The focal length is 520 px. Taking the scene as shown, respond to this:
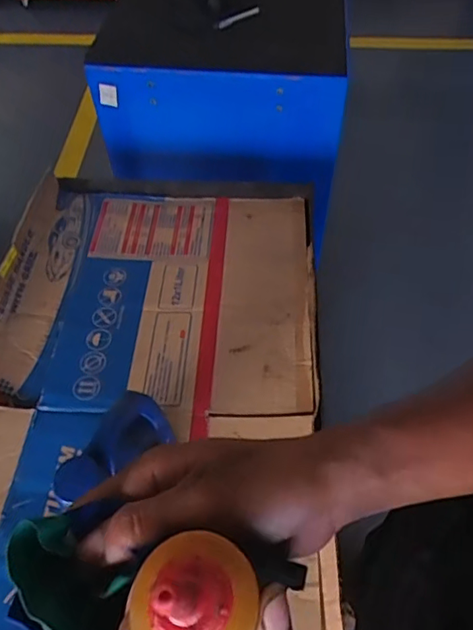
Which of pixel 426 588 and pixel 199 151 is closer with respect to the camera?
pixel 426 588

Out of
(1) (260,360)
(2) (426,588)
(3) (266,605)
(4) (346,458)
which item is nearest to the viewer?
(3) (266,605)

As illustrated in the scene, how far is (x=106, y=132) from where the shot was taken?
3.353 ft

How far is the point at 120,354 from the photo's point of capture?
732 millimetres

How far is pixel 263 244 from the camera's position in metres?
0.835

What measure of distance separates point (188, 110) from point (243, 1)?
1.374 ft

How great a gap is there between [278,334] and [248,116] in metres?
0.442

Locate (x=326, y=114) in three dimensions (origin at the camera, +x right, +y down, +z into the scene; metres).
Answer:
(0.163, -0.364, 0.904)

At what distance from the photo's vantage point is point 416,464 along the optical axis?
30.5 centimetres

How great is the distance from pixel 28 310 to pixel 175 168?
18.14 inches

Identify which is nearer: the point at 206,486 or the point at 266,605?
the point at 266,605

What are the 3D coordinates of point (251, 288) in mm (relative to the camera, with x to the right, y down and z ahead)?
(22, -41, 789)

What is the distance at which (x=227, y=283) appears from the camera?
0.791 meters

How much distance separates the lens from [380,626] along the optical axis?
447 millimetres

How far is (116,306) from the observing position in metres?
0.771

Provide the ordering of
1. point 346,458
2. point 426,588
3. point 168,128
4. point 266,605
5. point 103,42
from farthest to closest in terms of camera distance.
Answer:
1. point 103,42
2. point 168,128
3. point 426,588
4. point 346,458
5. point 266,605

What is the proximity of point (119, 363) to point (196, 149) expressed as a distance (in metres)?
0.503

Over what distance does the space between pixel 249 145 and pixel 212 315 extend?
0.411 m

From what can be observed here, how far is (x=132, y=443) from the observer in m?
0.510

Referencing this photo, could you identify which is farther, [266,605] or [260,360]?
[260,360]

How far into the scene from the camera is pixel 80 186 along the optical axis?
2.954ft

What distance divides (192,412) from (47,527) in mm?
423

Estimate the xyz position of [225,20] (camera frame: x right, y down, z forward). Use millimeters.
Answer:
(-23, -581, 972)
